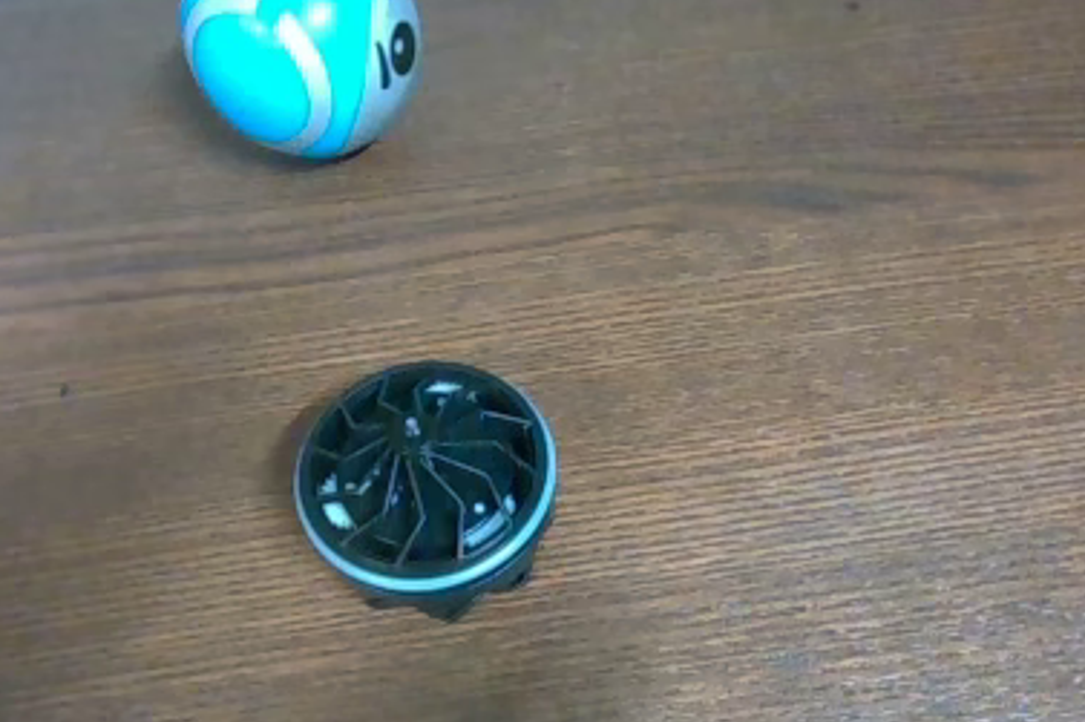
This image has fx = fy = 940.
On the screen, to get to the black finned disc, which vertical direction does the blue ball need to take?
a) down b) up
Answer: a) down
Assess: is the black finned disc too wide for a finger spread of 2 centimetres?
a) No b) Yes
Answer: b) Yes
